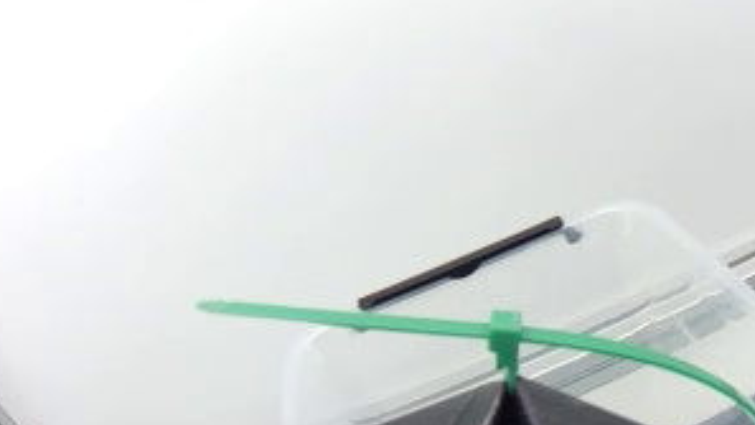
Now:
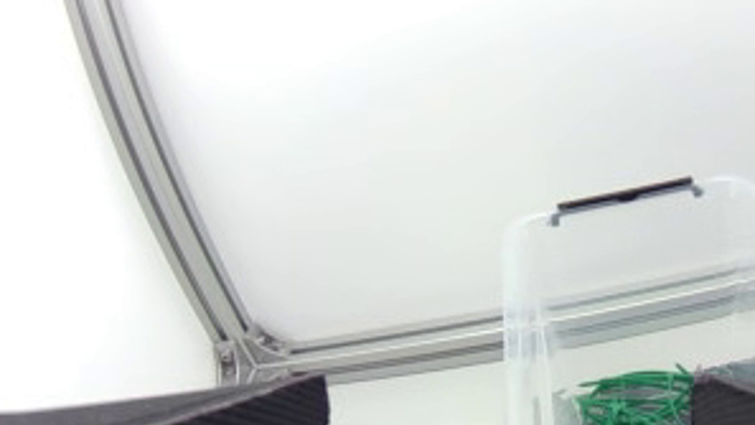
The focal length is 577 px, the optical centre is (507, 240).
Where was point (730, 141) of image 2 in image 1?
[602, 146]
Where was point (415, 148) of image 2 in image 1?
[175, 242]
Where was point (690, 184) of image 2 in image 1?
[560, 228]
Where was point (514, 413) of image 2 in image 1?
out of view
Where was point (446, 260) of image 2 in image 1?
[256, 376]
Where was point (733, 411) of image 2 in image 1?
on the gripper
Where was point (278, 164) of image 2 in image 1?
[26, 292]
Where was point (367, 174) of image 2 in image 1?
[126, 287]
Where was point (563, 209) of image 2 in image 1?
[368, 307]
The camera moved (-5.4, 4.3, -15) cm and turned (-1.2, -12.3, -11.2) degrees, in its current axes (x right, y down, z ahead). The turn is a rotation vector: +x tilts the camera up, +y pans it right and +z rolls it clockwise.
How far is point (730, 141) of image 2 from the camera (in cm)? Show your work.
In image 1: (602, 146)
Lens distortion: too large to triangulate
Depth: about 52.0 cm
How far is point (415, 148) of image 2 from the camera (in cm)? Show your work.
In image 1: (175, 242)
Lens distortion: too large to triangulate
Depth: about 52.6 cm
